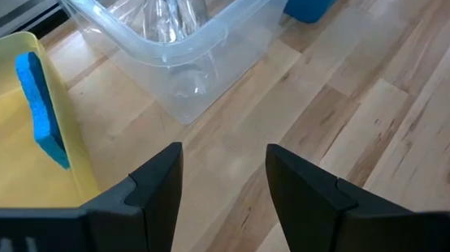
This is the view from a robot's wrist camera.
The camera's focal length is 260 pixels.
(1) In this image, is the blue sponge at <28, 68> less than 10 centimeters from the tips of the fingers?
Solution: No
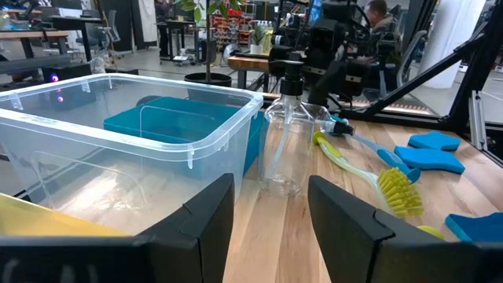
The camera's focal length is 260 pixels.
(2) In this image, is the yellow-green dish brush at <398, 197> less than 13 centimeters from the tips of the fingers?
Solution: No
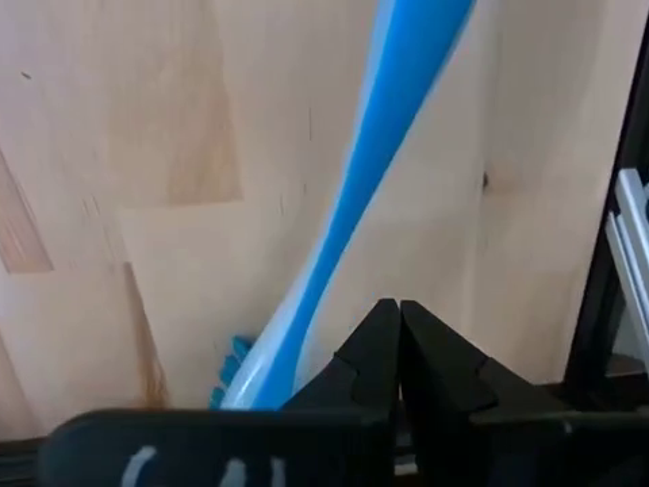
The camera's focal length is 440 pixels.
(3) In this image, is the blue brush handle at <419, 25> less than 11 centimeters from the tips of the fingers?
Solution: Yes
